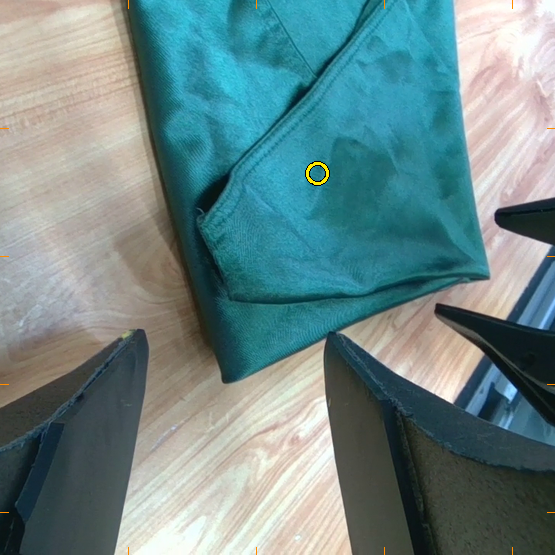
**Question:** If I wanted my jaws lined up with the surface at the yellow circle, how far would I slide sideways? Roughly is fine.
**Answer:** Right by 37 mm

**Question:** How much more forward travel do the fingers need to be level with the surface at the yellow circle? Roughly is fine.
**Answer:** 110 mm

